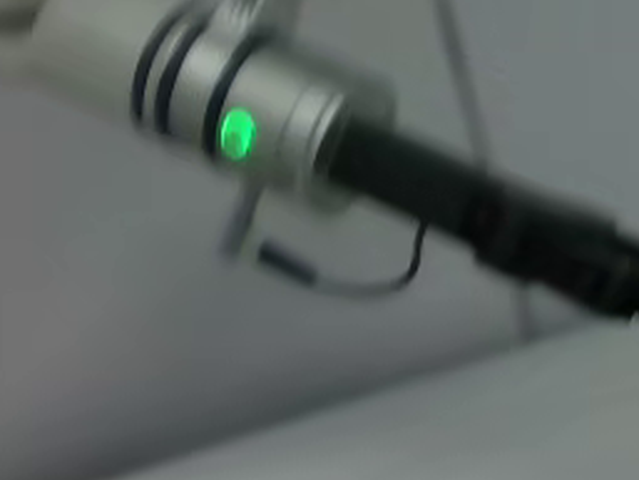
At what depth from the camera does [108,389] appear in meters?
0.905

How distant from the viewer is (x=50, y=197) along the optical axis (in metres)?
0.864

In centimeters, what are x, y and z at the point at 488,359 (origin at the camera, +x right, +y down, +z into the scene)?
(10.5, 7.4, 93.1)

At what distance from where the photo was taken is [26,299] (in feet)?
2.888

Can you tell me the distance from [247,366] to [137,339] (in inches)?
2.69

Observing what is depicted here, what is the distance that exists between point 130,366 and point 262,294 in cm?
8.9

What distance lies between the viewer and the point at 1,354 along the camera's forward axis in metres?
0.888

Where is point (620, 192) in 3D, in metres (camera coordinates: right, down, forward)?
(0.186, -0.029, 0.923)

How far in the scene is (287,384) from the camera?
92.4cm

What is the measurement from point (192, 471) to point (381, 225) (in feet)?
0.599

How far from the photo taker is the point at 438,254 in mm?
915

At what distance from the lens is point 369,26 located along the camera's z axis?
2.844 ft

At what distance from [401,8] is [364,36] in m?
0.027

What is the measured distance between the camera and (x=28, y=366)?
35.17 inches

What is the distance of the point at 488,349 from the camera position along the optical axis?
938 millimetres

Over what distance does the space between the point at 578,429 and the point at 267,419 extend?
21.7 centimetres

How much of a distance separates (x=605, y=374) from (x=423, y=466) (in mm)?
128

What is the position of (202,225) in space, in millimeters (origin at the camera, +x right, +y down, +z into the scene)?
(-68, -9, 884)
